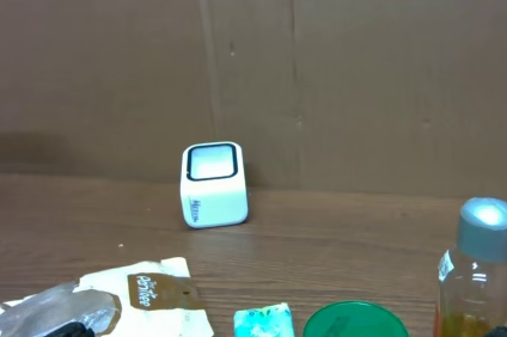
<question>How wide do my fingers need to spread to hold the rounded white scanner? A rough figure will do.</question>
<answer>9 cm</answer>
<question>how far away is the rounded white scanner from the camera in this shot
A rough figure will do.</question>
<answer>53 cm</answer>
